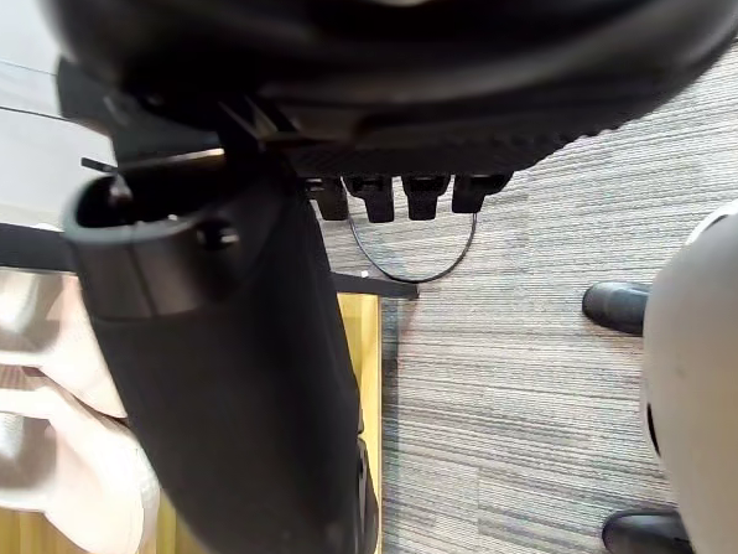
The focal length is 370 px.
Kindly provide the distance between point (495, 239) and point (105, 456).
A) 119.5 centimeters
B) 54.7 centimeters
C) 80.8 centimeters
B

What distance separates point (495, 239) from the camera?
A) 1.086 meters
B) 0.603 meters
B

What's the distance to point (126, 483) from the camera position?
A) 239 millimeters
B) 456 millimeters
A

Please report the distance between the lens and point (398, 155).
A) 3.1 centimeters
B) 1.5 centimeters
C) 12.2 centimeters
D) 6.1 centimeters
D

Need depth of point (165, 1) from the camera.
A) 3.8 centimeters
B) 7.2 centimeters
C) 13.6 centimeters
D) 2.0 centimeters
A

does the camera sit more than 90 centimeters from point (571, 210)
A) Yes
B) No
B

